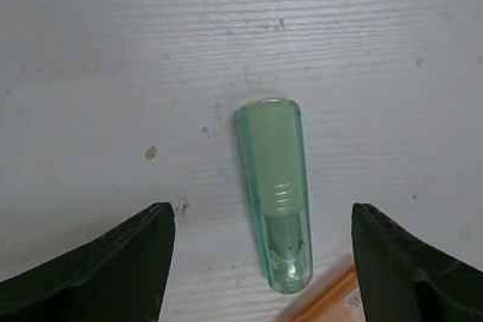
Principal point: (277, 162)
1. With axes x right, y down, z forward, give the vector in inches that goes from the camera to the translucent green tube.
(-0.2, -0.7, 7.7)
